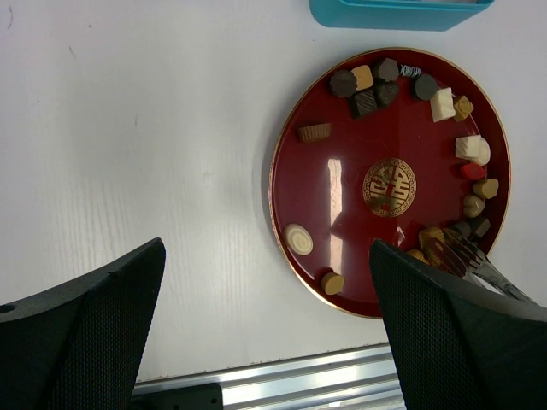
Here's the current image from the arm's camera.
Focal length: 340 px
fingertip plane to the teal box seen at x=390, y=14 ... 10.9 inches
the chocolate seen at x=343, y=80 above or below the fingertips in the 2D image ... above
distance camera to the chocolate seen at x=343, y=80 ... 13.6 inches
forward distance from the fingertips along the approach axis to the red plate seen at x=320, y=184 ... 6.9 inches
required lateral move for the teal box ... right
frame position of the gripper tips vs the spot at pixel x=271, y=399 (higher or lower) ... higher
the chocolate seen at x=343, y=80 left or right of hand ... right
